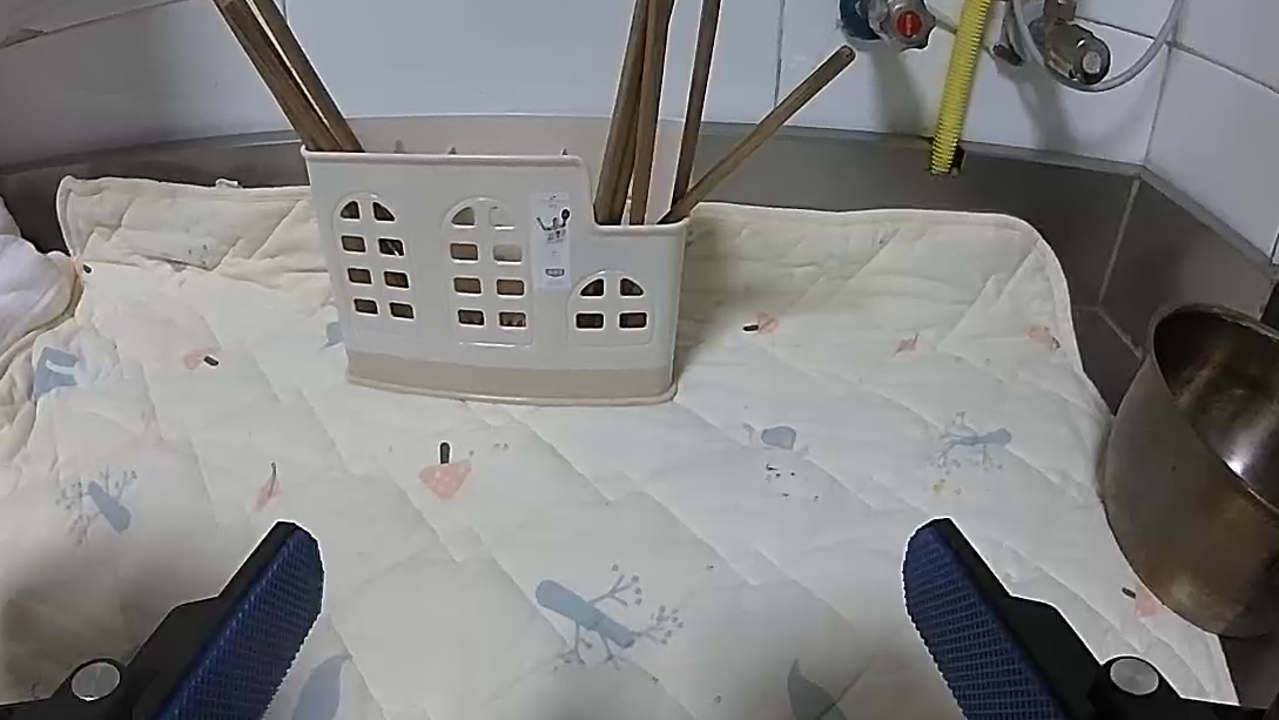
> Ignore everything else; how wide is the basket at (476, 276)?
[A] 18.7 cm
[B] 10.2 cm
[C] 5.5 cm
[A] 18.7 cm
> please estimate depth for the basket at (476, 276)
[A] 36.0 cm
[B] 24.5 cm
[A] 36.0 cm
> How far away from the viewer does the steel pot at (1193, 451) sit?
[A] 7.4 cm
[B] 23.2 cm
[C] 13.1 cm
[B] 23.2 cm
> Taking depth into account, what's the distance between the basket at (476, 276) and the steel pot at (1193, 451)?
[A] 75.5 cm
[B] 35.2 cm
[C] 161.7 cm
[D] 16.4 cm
[B] 35.2 cm
